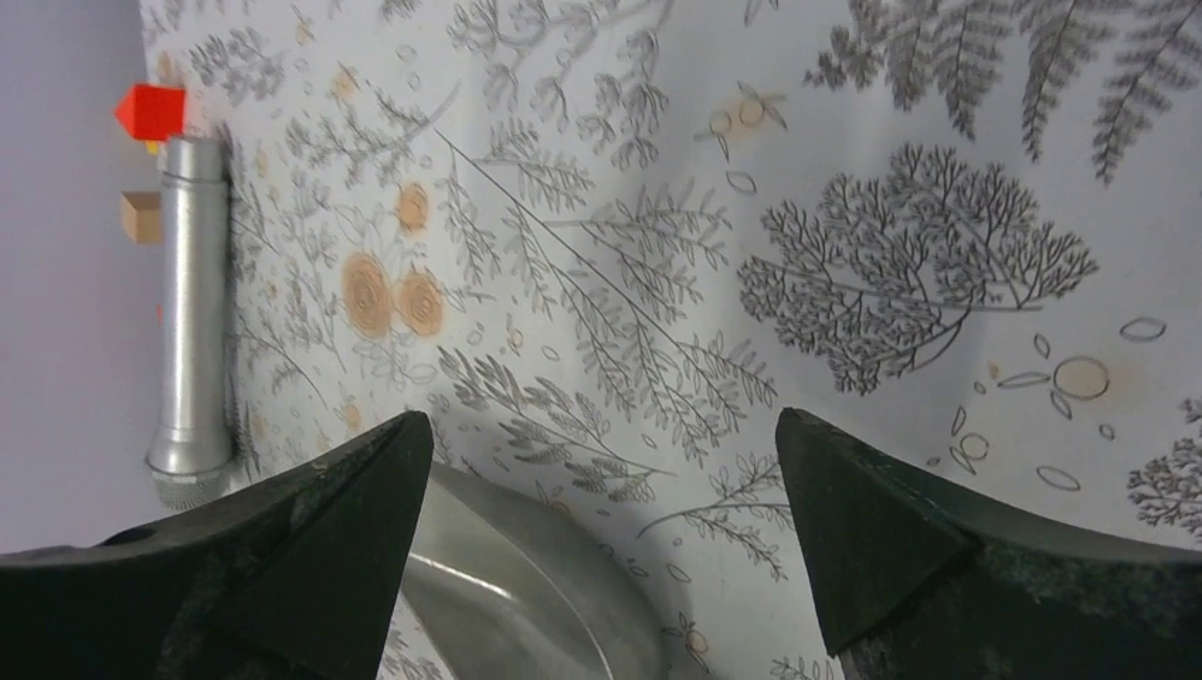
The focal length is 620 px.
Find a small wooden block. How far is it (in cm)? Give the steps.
Pixel: (139, 201)
Opposite edges: (141, 191), (141, 244)
Size in the image = 244 − 191 = 53 px
Physical size ≈ 3.5 cm
Distance from the camera = focal length × physical size / size in the image = 620 × 3.5 / 53 = 40.9 cm
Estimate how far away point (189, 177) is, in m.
0.325
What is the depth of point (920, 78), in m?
0.133
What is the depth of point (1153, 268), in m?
0.115
